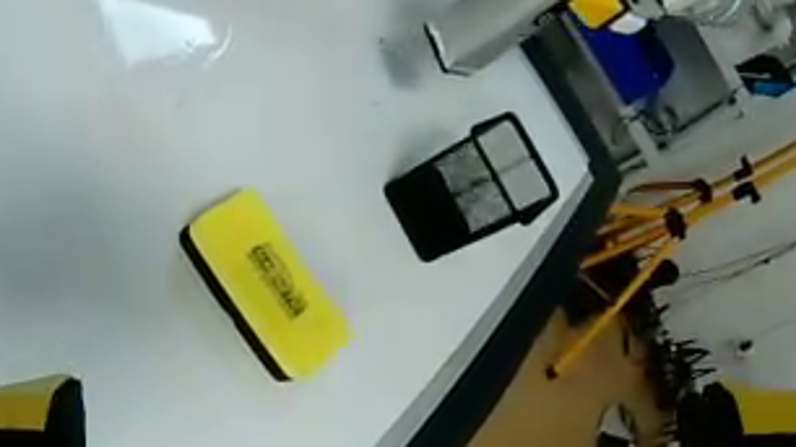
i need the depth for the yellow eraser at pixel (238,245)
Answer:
The camera is 29.5 centimetres from the yellow eraser at pixel (238,245).
